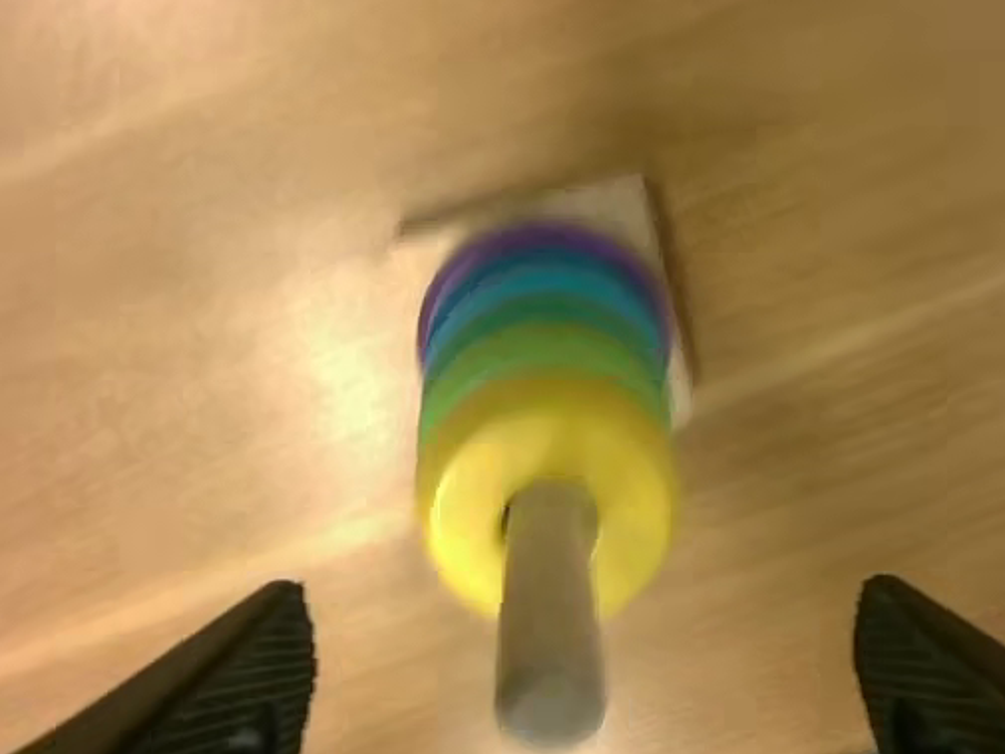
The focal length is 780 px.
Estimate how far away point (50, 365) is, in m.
0.270
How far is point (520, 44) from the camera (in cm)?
24.4
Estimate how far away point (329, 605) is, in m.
0.304
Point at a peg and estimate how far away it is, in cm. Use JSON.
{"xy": [550, 637], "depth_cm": 9.9}
